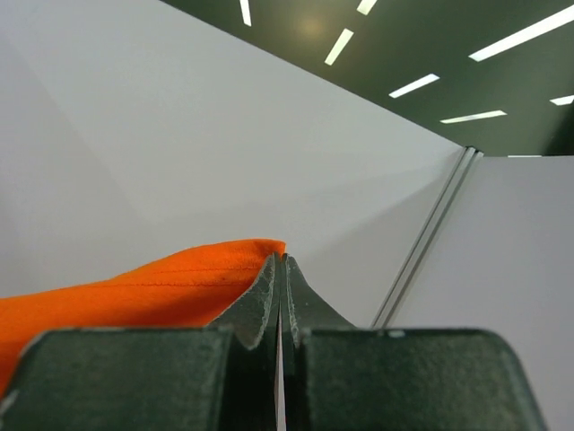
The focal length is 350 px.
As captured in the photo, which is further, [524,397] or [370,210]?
[370,210]

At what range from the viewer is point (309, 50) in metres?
1.79

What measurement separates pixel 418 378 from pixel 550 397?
0.56m

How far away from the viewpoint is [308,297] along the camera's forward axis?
0.323ft

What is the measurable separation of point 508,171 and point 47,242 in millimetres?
920

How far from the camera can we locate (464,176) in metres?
0.71

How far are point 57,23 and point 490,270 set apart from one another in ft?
2.97

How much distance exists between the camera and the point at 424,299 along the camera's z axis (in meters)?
0.68

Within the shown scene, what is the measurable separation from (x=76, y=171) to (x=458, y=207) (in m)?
0.78

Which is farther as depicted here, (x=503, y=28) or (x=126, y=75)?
(x=503, y=28)

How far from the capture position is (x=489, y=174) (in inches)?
25.88

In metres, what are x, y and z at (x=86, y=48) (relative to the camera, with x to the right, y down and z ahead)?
(-0.387, -0.325, 0.675)

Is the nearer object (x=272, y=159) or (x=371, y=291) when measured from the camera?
(x=272, y=159)

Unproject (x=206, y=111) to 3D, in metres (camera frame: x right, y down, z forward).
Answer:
(-0.158, -0.209, 0.702)

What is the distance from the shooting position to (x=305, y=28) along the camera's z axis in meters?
1.70

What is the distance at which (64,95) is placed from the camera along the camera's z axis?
687 millimetres

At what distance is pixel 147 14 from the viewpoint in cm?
67.3

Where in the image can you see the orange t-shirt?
(152, 288)
